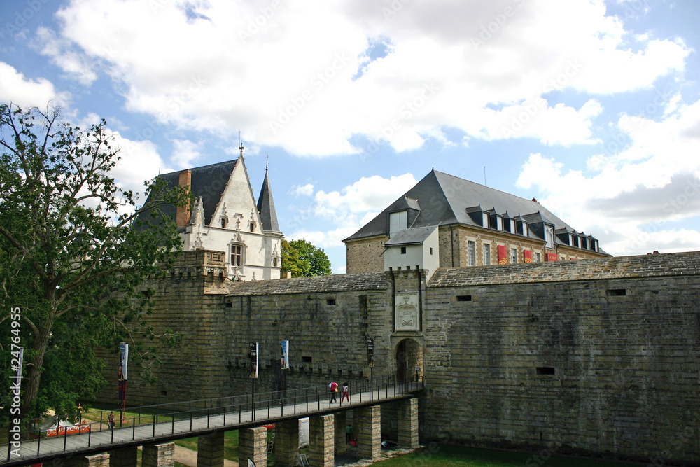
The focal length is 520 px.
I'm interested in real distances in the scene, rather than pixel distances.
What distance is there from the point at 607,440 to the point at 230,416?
13350 mm

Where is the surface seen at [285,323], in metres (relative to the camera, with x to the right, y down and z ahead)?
(-3.31, 4.62, 26.64)

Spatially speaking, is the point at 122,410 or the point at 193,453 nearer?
the point at 122,410

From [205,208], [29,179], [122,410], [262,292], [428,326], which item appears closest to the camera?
[122,410]

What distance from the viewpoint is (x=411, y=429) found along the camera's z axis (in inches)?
828

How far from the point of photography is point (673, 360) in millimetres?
17859

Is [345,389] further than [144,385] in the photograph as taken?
No

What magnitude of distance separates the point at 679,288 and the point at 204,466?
17.2m

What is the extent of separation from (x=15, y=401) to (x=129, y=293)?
16.5 feet

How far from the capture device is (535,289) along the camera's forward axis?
20.8 meters

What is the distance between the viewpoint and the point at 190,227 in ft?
119

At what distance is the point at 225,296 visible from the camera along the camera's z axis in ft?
94.1

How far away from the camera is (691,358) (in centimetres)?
1756

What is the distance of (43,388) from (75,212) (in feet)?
20.9

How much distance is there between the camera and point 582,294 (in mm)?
19812

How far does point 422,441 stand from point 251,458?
27.8 ft

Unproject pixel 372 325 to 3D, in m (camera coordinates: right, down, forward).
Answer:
(1.06, 4.26, 24.23)

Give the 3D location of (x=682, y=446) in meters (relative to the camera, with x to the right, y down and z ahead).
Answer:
(11.01, 7.05, 17.27)

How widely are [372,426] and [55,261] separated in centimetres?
1319

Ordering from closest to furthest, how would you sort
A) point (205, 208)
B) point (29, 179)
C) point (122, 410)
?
point (122, 410) < point (29, 179) < point (205, 208)

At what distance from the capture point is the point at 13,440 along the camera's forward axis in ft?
45.7

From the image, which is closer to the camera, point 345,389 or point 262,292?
point 345,389

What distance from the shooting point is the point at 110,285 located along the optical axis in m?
22.5
